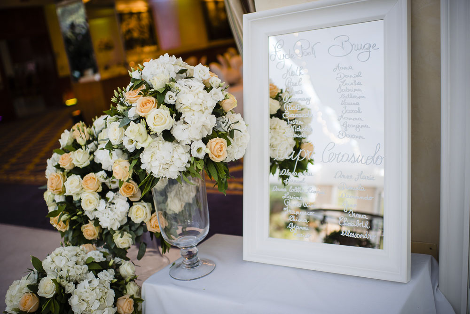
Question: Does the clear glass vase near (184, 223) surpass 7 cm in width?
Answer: yep

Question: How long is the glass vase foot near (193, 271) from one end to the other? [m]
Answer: My estimate is 0.133 m.

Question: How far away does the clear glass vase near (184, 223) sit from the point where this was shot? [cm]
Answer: The camera is 135.8 cm from the clear glass vase near (184, 223).

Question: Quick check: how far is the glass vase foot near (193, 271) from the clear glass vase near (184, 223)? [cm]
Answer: That's roughly 15.1 cm.

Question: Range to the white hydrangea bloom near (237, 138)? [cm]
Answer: It's about 130.5 cm away.

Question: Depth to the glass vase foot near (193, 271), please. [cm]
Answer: Roughly 139.4 cm.

